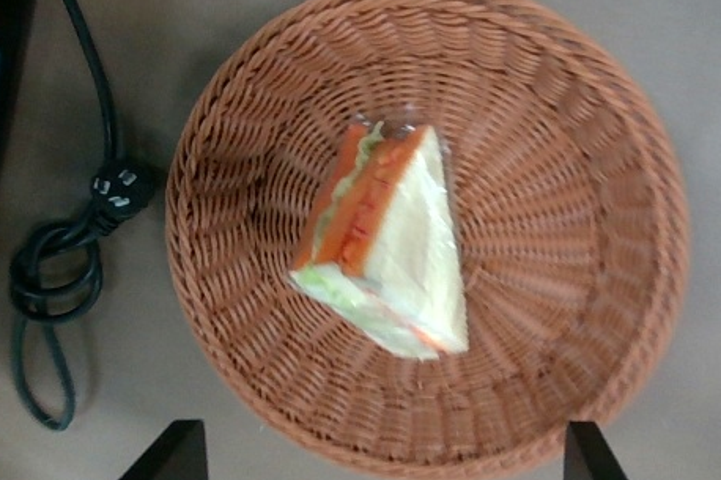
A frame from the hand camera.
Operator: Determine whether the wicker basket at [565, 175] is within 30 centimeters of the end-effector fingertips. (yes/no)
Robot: Yes.
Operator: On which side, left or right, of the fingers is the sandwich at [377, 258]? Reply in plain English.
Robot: To center on the sandwich at [377, 258], the arm must translate left.
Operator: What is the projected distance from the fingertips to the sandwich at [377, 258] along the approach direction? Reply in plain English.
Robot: To be level with the sandwich at [377, 258], the gripper must still advance 109 millimeters.
